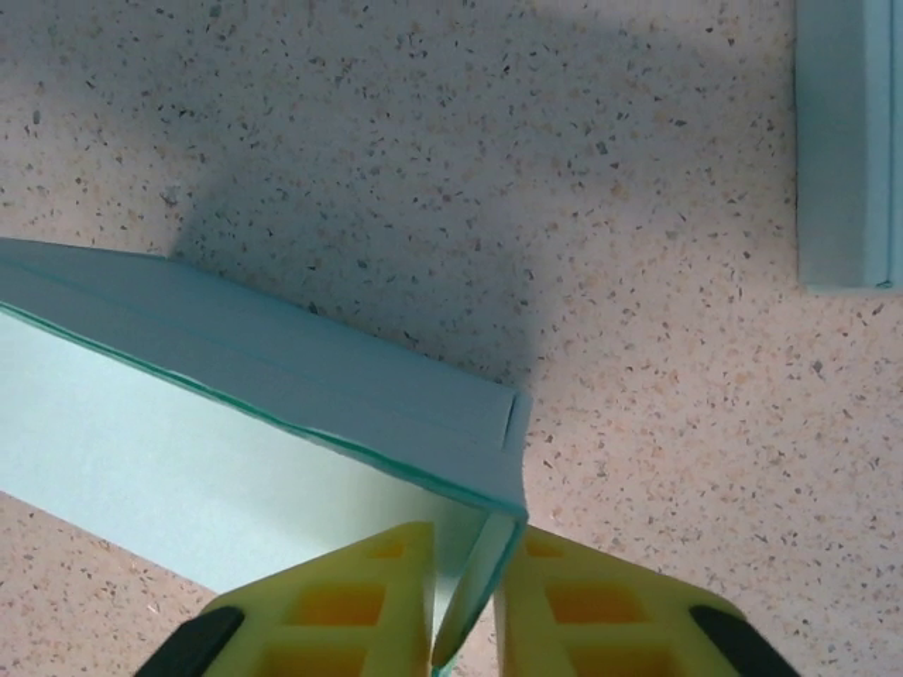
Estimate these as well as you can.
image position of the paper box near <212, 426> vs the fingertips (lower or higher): higher
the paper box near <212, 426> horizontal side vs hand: left
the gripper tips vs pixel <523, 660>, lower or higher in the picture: higher
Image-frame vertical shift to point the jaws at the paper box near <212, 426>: up
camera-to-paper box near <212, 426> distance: 10 cm
